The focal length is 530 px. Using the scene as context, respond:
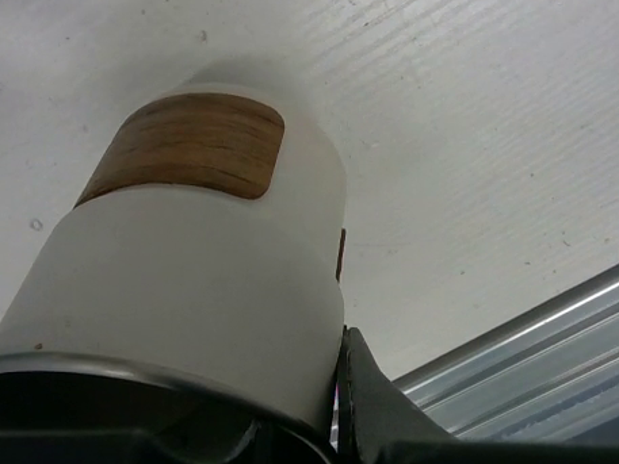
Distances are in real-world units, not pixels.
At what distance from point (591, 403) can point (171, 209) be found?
0.25m

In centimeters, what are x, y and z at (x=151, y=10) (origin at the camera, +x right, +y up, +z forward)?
(-4.4, 6.1, 15.2)

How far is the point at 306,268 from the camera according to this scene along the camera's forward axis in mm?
105

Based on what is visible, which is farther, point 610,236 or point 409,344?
point 409,344

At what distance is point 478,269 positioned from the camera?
210 millimetres

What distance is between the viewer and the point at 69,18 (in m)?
0.15

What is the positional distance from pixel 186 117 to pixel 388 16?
0.244 ft

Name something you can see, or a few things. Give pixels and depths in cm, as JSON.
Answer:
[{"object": "metal rail", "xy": [606, 318], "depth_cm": 22.8}, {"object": "white tumbler", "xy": [187, 276], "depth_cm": 8.9}]

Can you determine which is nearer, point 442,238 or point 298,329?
point 298,329

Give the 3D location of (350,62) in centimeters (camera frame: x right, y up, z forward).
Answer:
(1.3, 5.1, 16.4)

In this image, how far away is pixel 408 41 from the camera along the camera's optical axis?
0.16 metres

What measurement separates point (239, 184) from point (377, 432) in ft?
0.18

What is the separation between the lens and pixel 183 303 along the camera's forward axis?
0.283ft

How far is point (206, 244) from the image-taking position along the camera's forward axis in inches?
3.71

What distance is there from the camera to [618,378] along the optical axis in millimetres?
248

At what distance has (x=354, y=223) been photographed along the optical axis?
0.637 feet

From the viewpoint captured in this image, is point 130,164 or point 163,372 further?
point 130,164

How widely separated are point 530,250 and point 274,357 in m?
0.15
